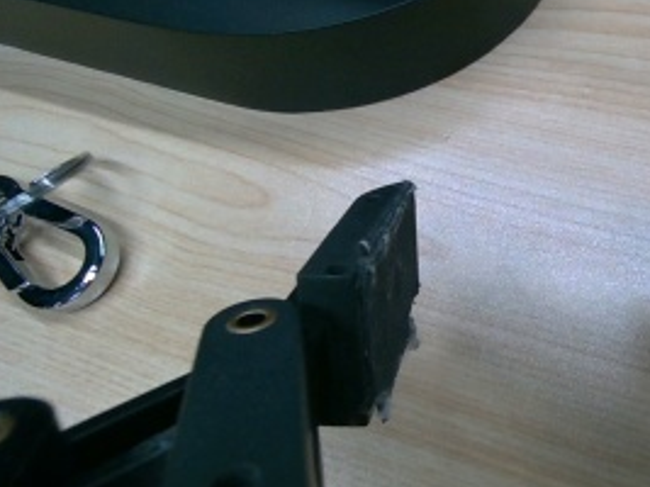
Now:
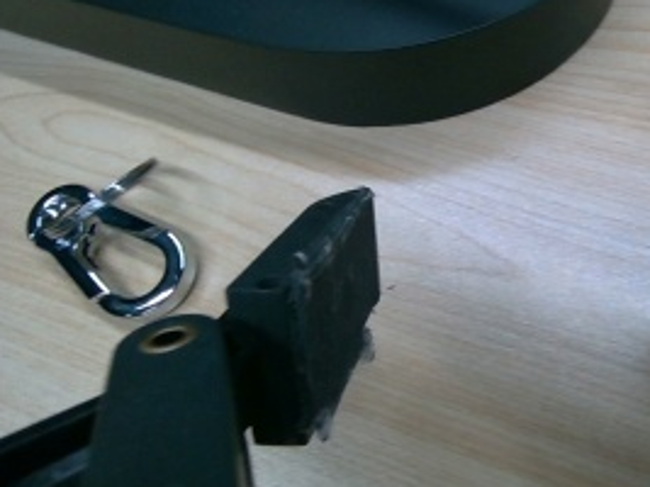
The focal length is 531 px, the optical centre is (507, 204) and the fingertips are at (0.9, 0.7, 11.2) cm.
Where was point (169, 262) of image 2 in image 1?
[90, 252]
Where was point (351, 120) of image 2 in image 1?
[286, 106]
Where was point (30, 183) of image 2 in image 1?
out of view
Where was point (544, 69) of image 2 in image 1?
[481, 47]
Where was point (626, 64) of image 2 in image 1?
[562, 43]
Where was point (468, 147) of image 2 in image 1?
[400, 129]
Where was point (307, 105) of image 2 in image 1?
[243, 93]
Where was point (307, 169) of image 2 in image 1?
[239, 156]
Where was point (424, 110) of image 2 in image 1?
[361, 94]
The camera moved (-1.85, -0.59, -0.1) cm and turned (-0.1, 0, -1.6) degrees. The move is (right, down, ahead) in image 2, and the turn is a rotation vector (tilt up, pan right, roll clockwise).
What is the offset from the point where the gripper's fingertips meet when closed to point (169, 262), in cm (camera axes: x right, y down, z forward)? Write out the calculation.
Match in image 1: (90, 252)
Lens distortion: small
Without the rotation = (90, 252) rotated by (0.1, 0, 1.6) degrees = (89, 239)
Parallax in x = 89 - 169 = -80 px
Pixels from centre = 89 - 507 = -418 px
Depth = (focal length × move right - pixels from centre × move ahead) / parallax = (531 × (-1.85) - (-418) × (-0.1)) / (-80) = (-982.35 - 41.8) / (-80) = -1024.15 / (-80) = 12.8 cm
Right of the camera = (x - centre x) × depth / focal length = (169 - 507) × 12.8 / 531 = -8.1 cm
Down from the camera = (y - centre y) × depth / focal length = (262 - 204) × 12.8 / 531 = 1.4 cm
Offset = (right, down, depth) - fingertips = (-8.1, 1.4, 12.8) - (0.9, 0.7, 11.2) = (-9.0, 0.7, 1.6) cm
Between the fingers? no
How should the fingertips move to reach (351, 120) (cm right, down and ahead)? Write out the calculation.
Match in image 1: (286, 106)
Lens distortion: small
Without the rotation = (286, 106) rotated by (0.1, 0, 1.6) degrees = (289, 99)
Parallax in x = 289 - 351 = -62 px
Pixels from centre = 289 - 507 = -218 px
Depth = (focal length × move right - pixels from centre × move ahead) / parallax = (531 × (-1.85) - (-218) × (-0.1)) / (-62) = (-982.35 - 21.8) / (-62) = -1004.15 / (-62) = 16.2 cm
Right of the camera = (x - centre x) × depth / focal length = (351 - 507) × 16.2 / 531 = -4.8 cm
Down from the camera = (y - centre y) × depth / focal length = (120 - 204) × 16.2 / 531 = -2.6 cm
Offset = (right, down, depth) - fingertips = (-4.8, -2.6, 16.2) - (0.9, 0.7, 11.2) = (-5.7, -3.3, 5.0) cm
Between the fingers? no
